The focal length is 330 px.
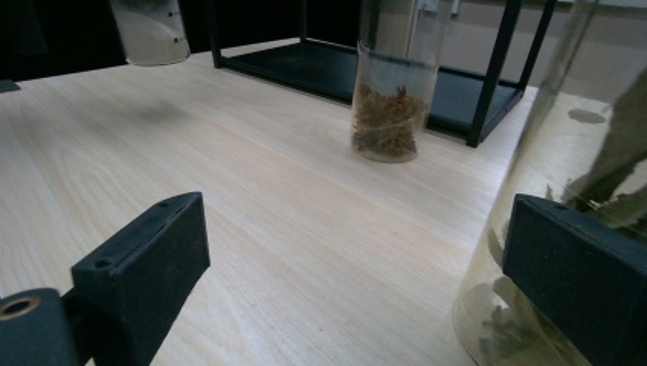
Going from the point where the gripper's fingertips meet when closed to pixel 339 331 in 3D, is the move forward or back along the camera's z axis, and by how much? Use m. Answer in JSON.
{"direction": "forward", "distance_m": 0.040}

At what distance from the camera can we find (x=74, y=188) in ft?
0.781

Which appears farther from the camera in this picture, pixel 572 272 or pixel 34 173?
pixel 34 173

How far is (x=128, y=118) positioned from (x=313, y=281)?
0.284 metres

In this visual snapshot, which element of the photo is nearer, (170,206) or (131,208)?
(170,206)

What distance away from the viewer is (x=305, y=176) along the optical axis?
26.2cm

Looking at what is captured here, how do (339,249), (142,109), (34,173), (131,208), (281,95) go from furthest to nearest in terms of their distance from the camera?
(281,95), (142,109), (34,173), (131,208), (339,249)

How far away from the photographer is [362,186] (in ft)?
0.825

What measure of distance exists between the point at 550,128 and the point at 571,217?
3.1cm

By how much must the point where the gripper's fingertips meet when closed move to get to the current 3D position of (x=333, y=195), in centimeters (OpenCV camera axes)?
(-0.1, 0.3, 12.8)

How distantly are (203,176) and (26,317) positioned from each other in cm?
21.5

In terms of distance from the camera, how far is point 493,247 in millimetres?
125

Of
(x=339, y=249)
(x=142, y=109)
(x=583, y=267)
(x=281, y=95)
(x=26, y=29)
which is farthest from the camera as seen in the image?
(x=281, y=95)

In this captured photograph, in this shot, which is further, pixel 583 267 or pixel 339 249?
pixel 339 249

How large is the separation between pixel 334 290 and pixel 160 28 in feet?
0.898

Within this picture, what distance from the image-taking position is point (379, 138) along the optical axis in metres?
0.273

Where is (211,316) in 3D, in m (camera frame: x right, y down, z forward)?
(-0.053, 0.063, 0.157)

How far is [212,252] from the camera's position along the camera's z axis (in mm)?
191

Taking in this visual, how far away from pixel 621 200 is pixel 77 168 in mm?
321

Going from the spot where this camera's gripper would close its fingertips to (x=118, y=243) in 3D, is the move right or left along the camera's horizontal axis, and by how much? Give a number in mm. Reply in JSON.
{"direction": "left", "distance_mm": 49}

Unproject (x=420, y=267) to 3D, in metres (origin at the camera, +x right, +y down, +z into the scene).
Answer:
(0.055, 0.048, 0.187)

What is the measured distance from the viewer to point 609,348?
6.4 cm

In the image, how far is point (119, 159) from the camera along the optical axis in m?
0.273

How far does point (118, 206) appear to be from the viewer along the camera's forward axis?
22.2cm

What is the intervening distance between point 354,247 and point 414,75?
0.446ft

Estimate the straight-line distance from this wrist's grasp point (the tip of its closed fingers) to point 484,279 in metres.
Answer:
0.067

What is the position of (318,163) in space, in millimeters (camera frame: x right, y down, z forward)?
(-4, -16, 278)
